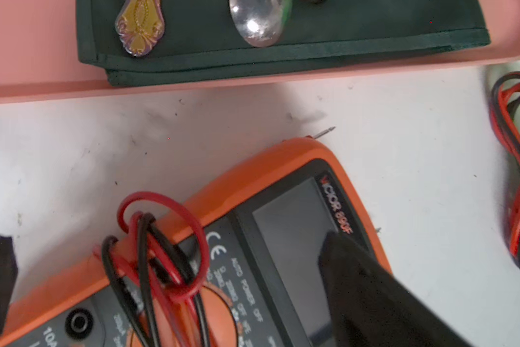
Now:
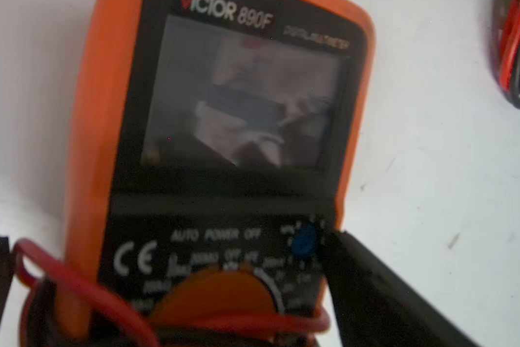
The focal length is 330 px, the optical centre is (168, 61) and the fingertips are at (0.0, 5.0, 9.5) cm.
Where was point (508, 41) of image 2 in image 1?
[515, 219]
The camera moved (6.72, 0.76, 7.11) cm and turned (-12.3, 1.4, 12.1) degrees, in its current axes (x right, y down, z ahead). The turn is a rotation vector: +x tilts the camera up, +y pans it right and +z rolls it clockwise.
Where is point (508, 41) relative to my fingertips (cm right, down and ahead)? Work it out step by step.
Match in image 1: (515, 219)
Lens distortion: small, but non-square pixels can throw off triangulation
Estimated depth ≈ 13.6 cm
Right of the camera ≈ 14.1 cm
Down from the camera ≈ -0.7 cm
Offset = (right, down, depth) − fingertips = (14.1, -0.7, 13.6) − (0.0, 5.0, 9.5) = (14.1, -5.7, 4.1) cm
Between the fingers? no
